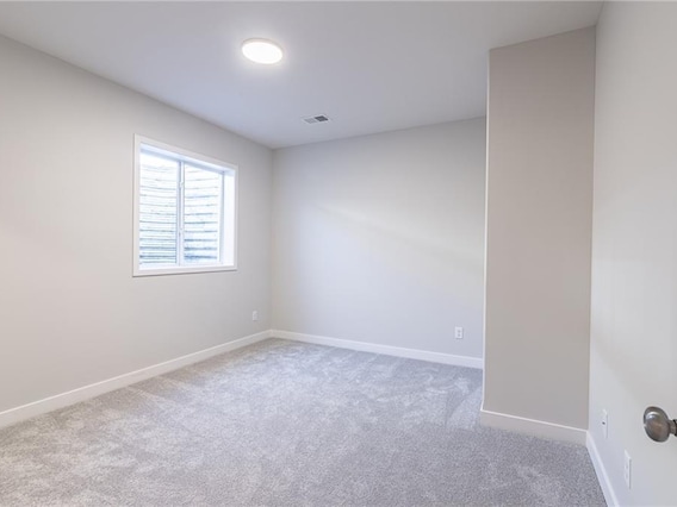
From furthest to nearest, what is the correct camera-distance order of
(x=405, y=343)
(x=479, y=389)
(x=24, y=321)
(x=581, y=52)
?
(x=405, y=343) → (x=479, y=389) → (x=24, y=321) → (x=581, y=52)

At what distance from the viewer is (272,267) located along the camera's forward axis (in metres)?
4.74

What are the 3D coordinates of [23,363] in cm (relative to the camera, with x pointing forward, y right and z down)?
(240, -215, 75)

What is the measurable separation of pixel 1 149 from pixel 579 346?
12.6ft

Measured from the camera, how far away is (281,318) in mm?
4665

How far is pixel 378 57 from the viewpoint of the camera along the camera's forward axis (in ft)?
7.92

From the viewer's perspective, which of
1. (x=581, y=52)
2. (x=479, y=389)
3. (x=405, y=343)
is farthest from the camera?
(x=405, y=343)

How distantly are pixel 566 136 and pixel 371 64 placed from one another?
1.41 meters

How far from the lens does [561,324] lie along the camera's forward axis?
2067 millimetres

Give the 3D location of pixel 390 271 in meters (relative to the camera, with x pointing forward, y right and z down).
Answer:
(3.92, 0.60, 0.21)

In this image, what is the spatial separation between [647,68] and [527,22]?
105 cm

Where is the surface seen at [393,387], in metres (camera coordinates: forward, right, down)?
(2.96, 0.49, 1.17)

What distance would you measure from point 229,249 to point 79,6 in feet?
8.33

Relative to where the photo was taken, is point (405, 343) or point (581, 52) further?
point (405, 343)

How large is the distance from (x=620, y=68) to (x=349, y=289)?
315 cm

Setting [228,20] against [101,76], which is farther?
[101,76]

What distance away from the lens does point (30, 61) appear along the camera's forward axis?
2414mm

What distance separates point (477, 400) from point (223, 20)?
319 centimetres

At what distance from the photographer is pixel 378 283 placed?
157 inches

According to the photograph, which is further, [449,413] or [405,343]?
[405,343]

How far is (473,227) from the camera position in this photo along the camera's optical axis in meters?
3.47

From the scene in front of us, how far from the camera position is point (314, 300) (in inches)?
174

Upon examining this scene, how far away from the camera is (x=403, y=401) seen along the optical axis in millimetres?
2677
